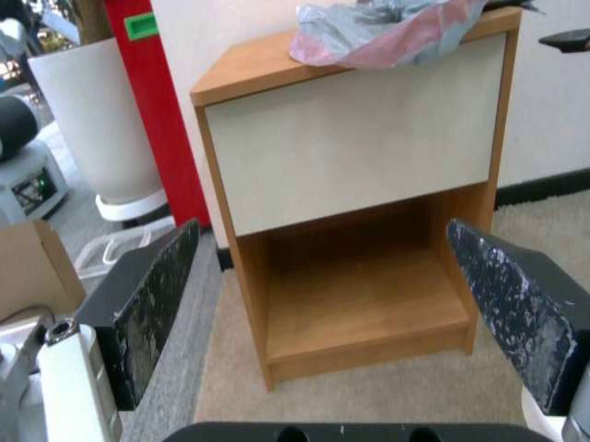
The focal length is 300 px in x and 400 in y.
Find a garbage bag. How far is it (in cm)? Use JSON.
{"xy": [384, 40], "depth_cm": 27.1}
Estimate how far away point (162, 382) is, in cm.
63.3
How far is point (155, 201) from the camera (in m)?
1.065
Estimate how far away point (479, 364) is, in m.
0.538
